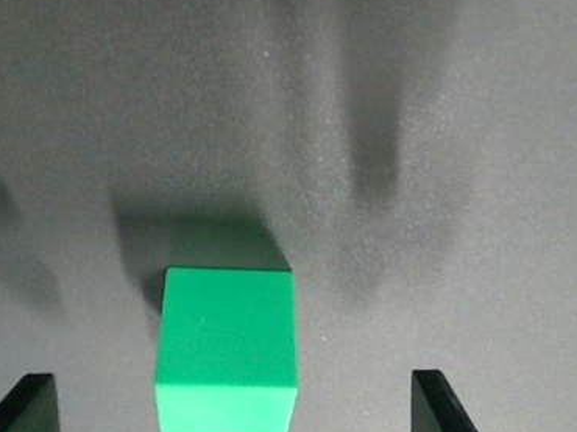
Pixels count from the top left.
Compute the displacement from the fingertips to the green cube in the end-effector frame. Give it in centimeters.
Left 0.1cm, up 1.8cm, back 1.7cm.
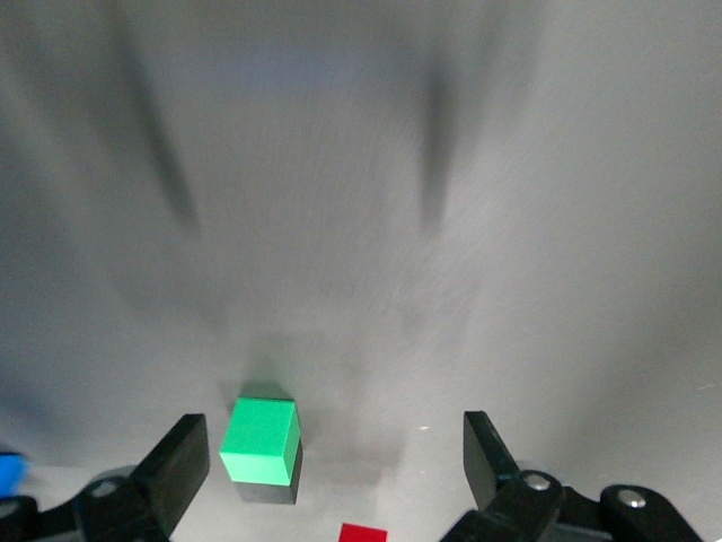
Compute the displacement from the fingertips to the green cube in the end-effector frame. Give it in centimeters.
Left 4.5cm, down 3.5cm, forward 6.3cm.
